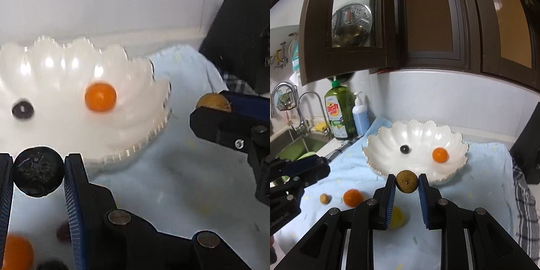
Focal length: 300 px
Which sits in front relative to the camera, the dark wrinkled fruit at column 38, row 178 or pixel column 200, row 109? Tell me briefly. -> The dark wrinkled fruit at column 38, row 178 is the nearer one.
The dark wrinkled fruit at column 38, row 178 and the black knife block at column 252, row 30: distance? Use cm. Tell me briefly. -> Somewhere around 47.2 cm.
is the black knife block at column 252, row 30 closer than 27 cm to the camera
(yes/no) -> no
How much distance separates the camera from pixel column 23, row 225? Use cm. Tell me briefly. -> The depth is 26.4 cm.
